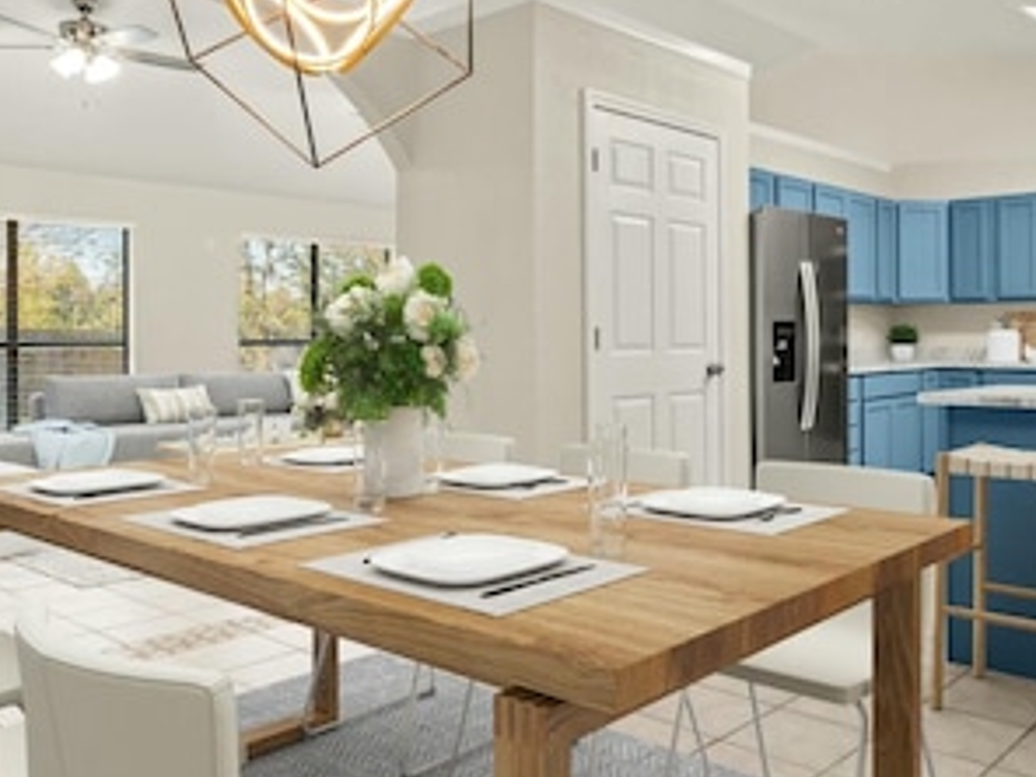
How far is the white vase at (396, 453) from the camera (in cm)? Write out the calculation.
Edge pixels: (396, 408), (396, 499)
Physical span ≈ 17.8 cm
Span in pixels = 499 - 408 = 91 px
Focal length ≈ 1060 px
Depth = focal length × physical span / span in pixels = 1060 × 17.8 / 91 = 207.3 cm
